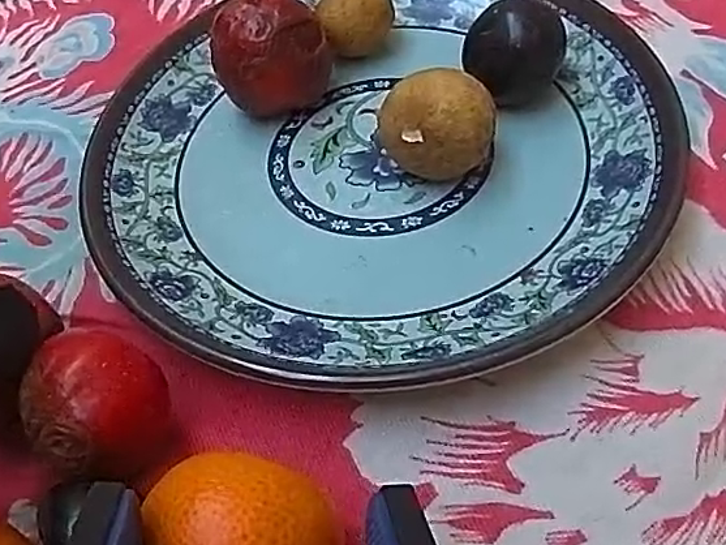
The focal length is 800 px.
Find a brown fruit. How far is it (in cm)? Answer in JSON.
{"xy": [437, 123], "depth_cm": 16.9}
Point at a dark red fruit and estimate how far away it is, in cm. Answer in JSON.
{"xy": [270, 52], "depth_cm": 19.4}
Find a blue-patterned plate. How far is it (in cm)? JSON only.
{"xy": [284, 253], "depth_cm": 18.4}
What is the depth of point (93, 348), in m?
0.152
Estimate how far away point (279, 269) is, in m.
0.182
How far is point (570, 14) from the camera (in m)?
0.201
